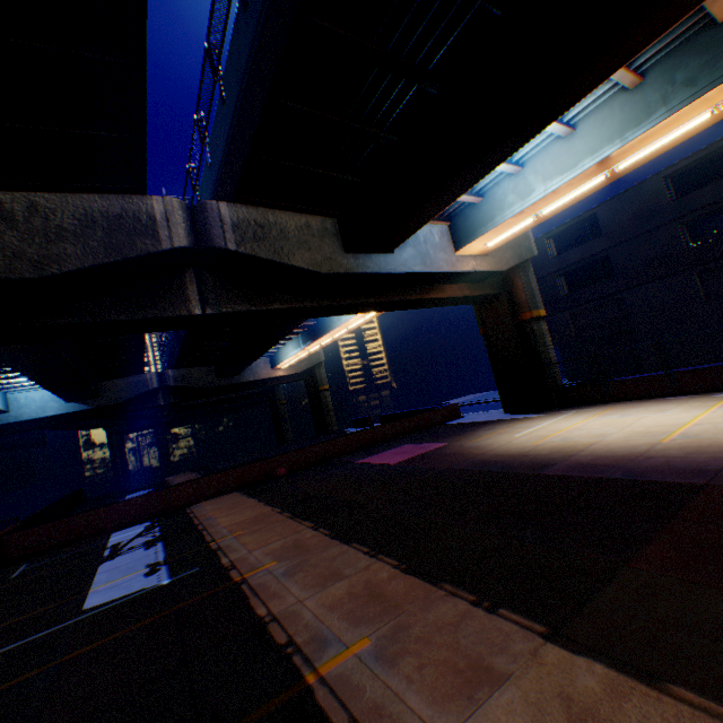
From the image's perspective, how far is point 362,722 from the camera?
3055 millimetres

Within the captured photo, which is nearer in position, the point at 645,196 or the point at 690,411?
the point at 690,411

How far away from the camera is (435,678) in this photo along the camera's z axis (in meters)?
3.33

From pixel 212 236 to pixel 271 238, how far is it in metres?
1.69

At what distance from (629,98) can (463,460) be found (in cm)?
1097

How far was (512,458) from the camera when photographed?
10359 mm

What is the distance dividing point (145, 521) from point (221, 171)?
42.2 ft

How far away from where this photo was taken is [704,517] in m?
4.93

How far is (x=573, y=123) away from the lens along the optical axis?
10773mm

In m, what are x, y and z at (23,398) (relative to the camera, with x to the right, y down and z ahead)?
(-25.30, 2.75, 27.03)

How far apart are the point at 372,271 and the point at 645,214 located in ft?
67.0

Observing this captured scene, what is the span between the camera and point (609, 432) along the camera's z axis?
10688mm

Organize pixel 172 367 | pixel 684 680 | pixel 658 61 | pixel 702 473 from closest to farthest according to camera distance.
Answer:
pixel 684 680
pixel 702 473
pixel 658 61
pixel 172 367

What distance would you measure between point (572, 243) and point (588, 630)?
29.1 meters

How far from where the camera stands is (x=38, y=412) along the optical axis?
89.6 ft

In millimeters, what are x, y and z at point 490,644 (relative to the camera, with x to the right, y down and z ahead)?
(1280, 2801, 3578)

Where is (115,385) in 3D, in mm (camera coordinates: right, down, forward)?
(-20454, 2022, 30094)

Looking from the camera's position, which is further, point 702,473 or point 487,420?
point 487,420

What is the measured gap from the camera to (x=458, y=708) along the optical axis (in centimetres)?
297

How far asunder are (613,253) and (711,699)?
27.4 m

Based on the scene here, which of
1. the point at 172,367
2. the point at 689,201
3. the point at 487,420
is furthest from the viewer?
the point at 172,367

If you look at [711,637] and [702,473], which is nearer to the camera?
[711,637]

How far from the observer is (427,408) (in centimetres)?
2566
